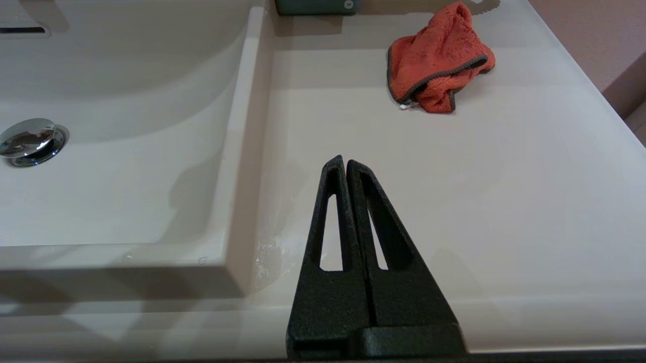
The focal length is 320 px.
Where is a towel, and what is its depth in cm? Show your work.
Location: (438, 58)
Endpoints: (392, 98), (479, 37)
Size in the image = √((479 − 392)² + (98 − 37)²) = 106 px
True size ≈ 11.4 cm
Distance from the camera = focal length × true size ÷ size in the image = 320 × 11.4 ÷ 106 = 34.4 cm
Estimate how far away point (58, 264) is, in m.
0.19
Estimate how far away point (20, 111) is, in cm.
44.7
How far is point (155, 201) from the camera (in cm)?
31.6
